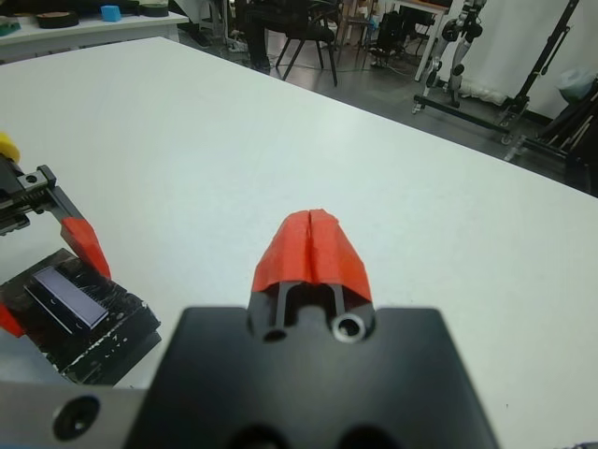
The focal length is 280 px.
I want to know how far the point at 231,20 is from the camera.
2.95 meters
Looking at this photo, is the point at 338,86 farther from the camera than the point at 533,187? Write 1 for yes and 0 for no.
1
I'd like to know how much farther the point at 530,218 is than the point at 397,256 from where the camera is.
0.08 meters
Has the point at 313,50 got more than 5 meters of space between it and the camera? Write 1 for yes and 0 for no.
0
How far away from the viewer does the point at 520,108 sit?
2.19 meters
